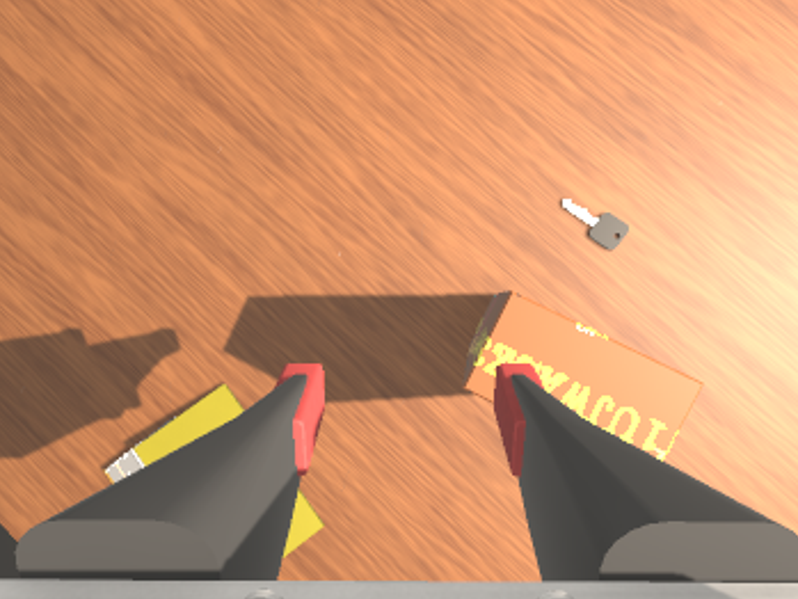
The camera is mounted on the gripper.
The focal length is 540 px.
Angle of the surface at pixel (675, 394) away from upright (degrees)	90 deg
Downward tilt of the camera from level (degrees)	82 deg
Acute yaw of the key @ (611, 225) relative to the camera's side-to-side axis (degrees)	36 deg
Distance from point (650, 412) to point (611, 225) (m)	0.20 metres
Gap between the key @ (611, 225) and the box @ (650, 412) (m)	0.06 metres
